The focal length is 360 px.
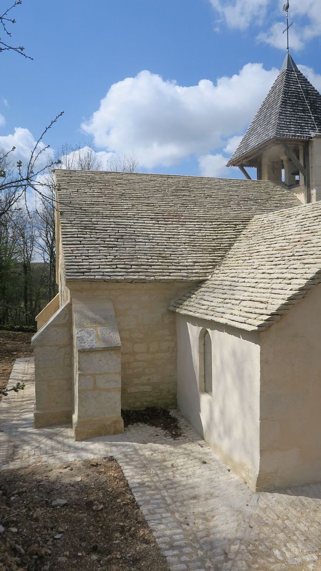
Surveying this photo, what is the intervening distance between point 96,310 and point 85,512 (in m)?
3.91

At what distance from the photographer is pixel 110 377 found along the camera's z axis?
7113 mm

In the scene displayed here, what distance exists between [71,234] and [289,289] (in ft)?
18.3

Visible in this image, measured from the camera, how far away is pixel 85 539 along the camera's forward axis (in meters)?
4.30

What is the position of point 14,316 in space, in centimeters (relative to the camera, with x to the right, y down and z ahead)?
(-1048, 220, 2575)

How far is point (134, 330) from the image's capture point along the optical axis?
8.39 m

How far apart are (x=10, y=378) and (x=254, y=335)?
8.80 meters

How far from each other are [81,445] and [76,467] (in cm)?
88

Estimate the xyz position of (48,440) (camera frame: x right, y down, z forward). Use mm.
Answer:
(-2210, 3069, 7121)

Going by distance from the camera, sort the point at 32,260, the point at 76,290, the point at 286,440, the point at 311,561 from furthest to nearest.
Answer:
the point at 32,260 → the point at 76,290 → the point at 286,440 → the point at 311,561

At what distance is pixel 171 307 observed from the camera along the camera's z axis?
330 inches

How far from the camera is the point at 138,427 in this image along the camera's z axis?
7.60 m

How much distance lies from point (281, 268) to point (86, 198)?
651 cm

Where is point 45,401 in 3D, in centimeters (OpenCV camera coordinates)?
(-252, 255, 791)

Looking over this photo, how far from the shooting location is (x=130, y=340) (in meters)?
8.36

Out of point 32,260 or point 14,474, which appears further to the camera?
point 32,260

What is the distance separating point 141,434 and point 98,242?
4.49 metres

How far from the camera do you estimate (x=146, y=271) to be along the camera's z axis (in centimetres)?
824

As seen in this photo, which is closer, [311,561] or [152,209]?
[311,561]

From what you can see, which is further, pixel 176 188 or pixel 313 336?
pixel 176 188

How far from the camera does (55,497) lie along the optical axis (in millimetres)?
5062

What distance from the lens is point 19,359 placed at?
45.8ft

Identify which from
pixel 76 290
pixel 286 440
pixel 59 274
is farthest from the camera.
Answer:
pixel 59 274
